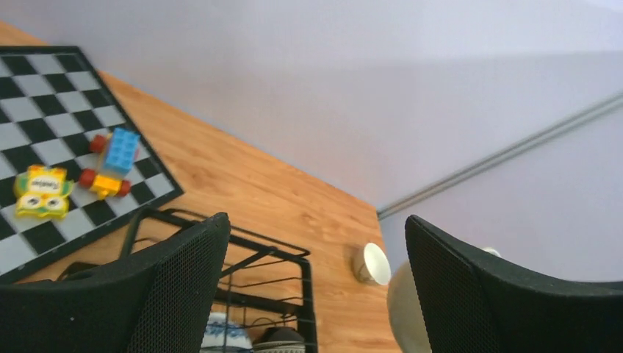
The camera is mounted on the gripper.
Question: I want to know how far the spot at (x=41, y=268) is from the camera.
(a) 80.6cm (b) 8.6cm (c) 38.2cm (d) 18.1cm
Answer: c

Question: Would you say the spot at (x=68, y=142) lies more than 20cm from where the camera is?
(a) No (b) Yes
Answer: b

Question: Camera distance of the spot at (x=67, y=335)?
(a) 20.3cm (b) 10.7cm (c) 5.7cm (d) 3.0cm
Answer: c

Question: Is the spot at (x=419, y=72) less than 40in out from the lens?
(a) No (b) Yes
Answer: b

